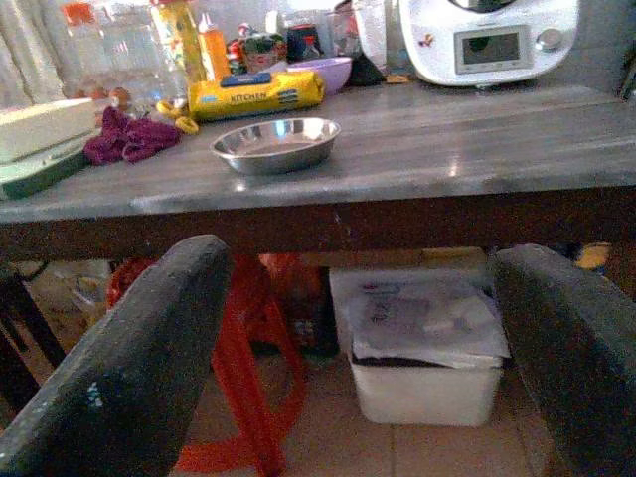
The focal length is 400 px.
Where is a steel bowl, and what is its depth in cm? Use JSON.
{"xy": [275, 143], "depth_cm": 52.0}
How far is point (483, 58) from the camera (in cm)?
66.5
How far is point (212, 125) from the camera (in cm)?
70.7
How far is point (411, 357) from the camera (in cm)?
80.4
